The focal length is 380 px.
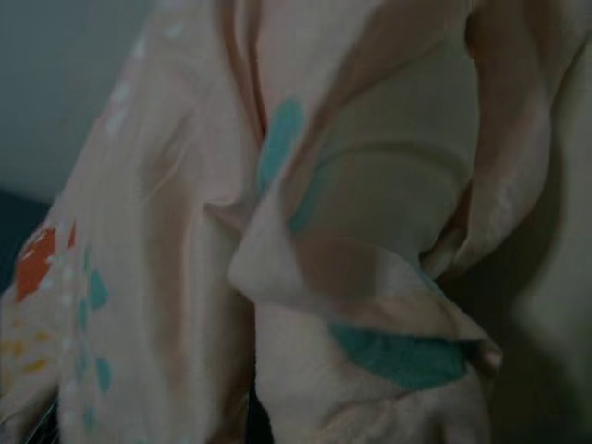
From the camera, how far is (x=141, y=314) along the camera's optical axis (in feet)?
0.25

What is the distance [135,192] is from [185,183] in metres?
0.01

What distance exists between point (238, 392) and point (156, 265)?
30 millimetres

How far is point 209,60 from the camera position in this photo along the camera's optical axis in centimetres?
7.8

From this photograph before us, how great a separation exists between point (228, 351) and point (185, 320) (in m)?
0.01

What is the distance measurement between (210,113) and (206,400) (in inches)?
2.17

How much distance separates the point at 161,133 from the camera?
8.2 cm

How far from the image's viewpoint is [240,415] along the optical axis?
2.66 inches

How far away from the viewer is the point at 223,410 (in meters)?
0.07

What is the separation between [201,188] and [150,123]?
2.1cm

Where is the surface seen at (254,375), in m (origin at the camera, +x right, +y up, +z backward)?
(-0.008, -0.029, -0.068)

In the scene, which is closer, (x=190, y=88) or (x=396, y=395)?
(x=396, y=395)

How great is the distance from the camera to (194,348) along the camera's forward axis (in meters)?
0.07

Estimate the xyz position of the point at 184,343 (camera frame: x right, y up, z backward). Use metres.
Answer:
(-0.021, -0.024, -0.072)

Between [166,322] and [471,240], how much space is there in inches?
2.72

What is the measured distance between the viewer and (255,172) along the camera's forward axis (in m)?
0.07

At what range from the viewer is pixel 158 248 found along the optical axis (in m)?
0.08

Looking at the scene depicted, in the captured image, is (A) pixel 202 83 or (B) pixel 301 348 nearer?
(B) pixel 301 348

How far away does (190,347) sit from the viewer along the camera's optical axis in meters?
0.07

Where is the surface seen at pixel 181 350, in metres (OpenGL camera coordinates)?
(-0.022, -0.025, -0.072)

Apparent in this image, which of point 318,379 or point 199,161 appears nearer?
point 318,379
